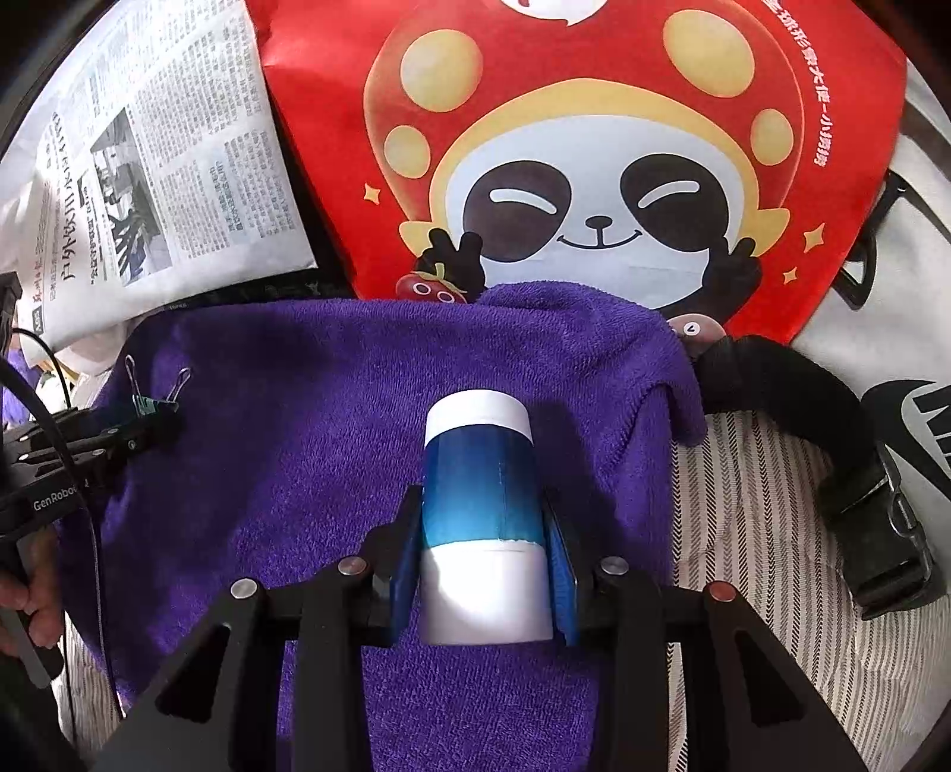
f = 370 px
Judged by distance to the camera, the blue-and-white cylindrical container at (480, 511) versus the purple towel at (381, 380) is closer.
The blue-and-white cylindrical container at (480, 511) is the target; the vertical direction the purple towel at (381, 380) needs to travel in the image is down.
